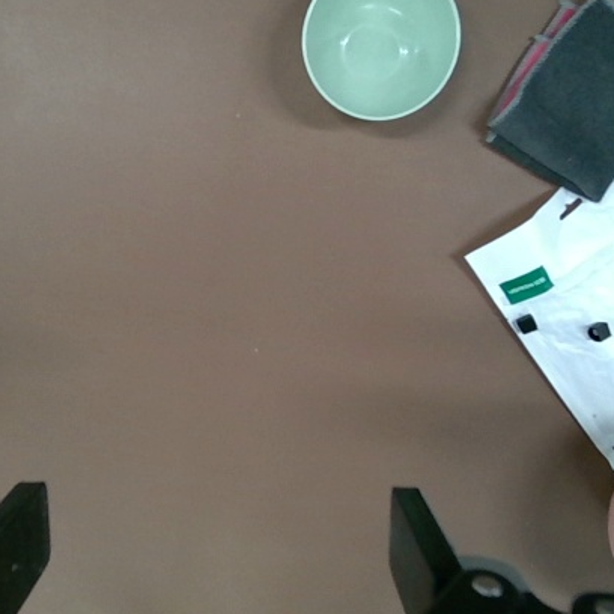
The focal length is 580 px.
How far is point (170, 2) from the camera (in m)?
0.497
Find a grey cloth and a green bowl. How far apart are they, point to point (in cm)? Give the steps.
Grey cloth: pixel (575, 113), depth ~ 48.4 cm
Green bowl: pixel (381, 29), depth ~ 48.3 cm
Difference across the image ~ 17.7 cm
Depth difference = 48.4 - 48.3 = 0.1 cm
Distance = sqrt(difference across the image**2 + depth difference**2) = sqrt(17.7**2 + 0.1**2) = 17.7 cm
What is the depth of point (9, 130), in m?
0.523
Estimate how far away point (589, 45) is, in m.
0.476
